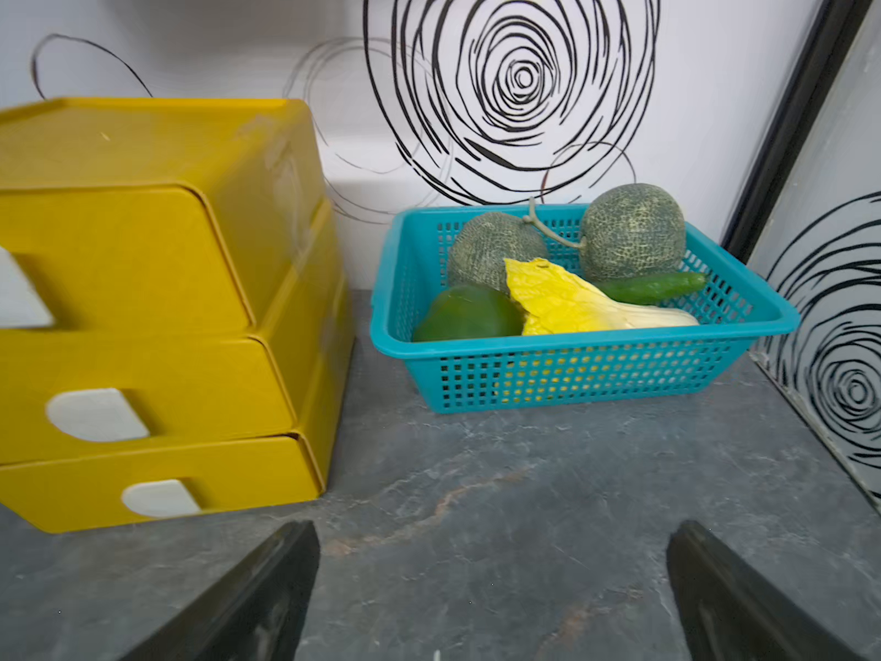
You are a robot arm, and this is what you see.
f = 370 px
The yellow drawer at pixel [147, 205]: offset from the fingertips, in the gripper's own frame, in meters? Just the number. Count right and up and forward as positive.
-0.142, 0.063, 0.092
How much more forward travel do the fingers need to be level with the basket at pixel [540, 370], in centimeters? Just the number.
19.9
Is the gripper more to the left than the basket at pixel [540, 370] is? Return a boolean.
True
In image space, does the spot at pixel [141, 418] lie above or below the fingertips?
Above
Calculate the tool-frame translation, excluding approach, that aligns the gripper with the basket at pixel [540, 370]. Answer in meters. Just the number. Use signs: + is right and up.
0.039, -0.079
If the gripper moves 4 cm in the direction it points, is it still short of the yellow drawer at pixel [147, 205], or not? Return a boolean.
True
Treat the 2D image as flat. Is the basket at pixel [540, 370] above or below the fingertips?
Above
